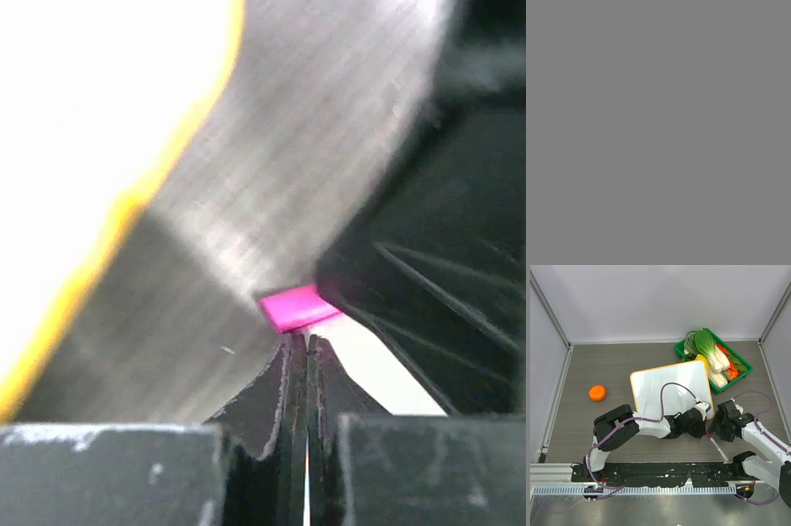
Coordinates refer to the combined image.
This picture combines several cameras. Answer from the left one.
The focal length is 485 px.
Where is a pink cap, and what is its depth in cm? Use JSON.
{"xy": [296, 308], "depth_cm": 14.7}
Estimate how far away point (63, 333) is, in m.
0.125
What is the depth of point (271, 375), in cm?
10.8
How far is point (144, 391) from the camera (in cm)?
13.5
